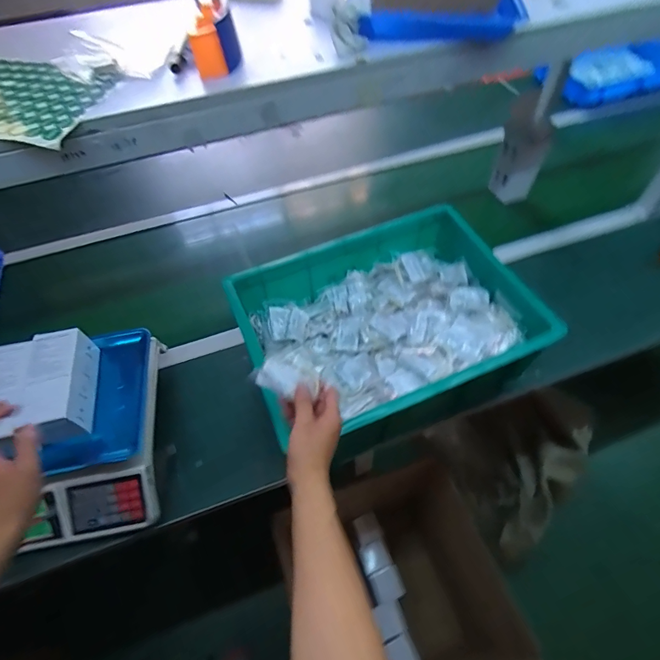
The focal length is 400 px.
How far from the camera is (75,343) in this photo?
2.186 ft

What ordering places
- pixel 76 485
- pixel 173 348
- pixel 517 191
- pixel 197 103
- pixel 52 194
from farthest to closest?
pixel 52 194 > pixel 517 191 > pixel 173 348 > pixel 76 485 > pixel 197 103

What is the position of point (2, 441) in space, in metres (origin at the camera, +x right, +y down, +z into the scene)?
(-0.468, 0.159, 0.570)

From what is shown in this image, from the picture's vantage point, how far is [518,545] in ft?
3.61

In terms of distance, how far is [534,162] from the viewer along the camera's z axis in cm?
104.0

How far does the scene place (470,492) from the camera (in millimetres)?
1217

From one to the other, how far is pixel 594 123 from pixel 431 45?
3.848 feet

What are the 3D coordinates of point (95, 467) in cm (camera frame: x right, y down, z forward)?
(-37.2, 21.9, 63.3)

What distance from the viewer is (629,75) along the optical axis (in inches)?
57.36

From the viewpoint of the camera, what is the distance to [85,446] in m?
0.64

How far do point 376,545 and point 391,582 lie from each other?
0.329 ft

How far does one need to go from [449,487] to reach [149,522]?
3.045ft

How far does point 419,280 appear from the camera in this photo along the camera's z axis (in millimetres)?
778

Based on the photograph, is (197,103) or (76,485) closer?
(197,103)

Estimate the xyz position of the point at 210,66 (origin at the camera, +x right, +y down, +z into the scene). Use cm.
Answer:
(-16.6, -36.5, 55.1)

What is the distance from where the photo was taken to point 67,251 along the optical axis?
110.2 centimetres

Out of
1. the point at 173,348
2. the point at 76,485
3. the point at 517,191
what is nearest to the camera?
the point at 76,485

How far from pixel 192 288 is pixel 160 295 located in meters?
0.09

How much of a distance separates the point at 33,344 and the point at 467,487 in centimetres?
117.5

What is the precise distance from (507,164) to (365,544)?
1.13 m

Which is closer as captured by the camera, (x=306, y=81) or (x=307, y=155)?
(x=306, y=81)

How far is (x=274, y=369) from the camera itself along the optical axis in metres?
0.51
